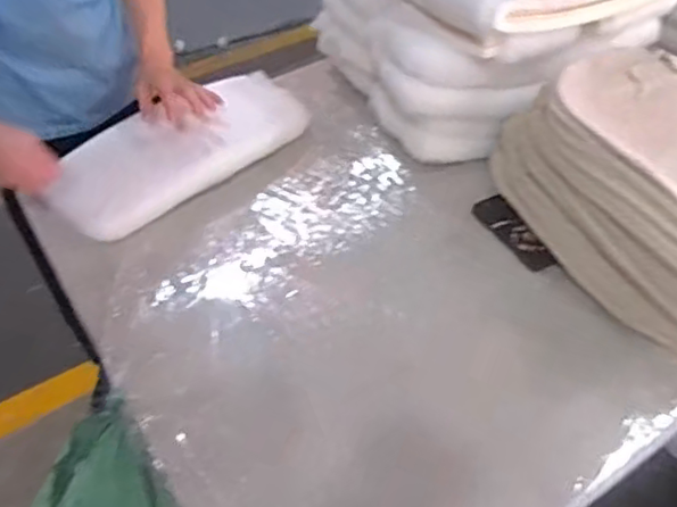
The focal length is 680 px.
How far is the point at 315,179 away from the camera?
1238mm

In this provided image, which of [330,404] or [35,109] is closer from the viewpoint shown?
[330,404]

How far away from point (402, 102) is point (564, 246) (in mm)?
358

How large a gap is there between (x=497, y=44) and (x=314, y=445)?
0.63m

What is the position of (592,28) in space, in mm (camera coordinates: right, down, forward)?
(410, -363, 1095)

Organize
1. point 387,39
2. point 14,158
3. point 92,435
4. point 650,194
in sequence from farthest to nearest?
point 14,158, point 387,39, point 92,435, point 650,194

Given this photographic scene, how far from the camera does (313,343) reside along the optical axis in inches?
38.47

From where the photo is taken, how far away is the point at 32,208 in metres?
1.23

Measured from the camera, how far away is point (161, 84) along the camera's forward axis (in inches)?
46.92

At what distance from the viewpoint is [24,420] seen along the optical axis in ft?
5.80

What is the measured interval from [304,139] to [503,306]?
1.692ft

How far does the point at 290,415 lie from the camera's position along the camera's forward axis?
89.7 centimetres

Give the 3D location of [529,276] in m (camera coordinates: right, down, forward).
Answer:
(0.293, 0.036, 1.042)

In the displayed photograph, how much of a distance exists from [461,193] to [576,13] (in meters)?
0.33

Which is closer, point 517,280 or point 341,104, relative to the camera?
point 517,280

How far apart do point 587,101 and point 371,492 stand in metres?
0.61

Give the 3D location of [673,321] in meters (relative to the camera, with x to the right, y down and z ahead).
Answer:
(0.435, 0.088, 0.878)

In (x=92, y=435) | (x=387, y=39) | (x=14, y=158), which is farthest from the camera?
(x=14, y=158)

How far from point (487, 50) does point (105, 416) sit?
2.484ft

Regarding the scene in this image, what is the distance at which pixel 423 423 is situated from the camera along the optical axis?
2.871ft

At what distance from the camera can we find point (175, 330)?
979 millimetres

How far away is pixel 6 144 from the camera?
49.44 inches

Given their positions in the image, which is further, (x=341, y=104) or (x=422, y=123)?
(x=341, y=104)
